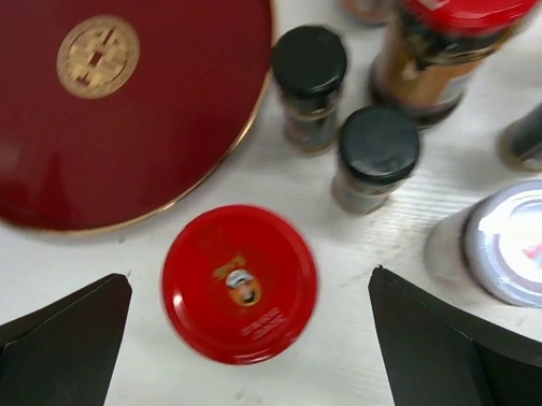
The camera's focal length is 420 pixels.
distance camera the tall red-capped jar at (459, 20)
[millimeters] 183 mm
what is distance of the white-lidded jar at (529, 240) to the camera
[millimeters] 200 mm
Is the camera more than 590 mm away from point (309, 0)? no
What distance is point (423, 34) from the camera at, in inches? 7.8 in
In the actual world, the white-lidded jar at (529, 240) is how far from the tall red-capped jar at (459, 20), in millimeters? 105 mm
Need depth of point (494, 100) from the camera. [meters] 0.311 m
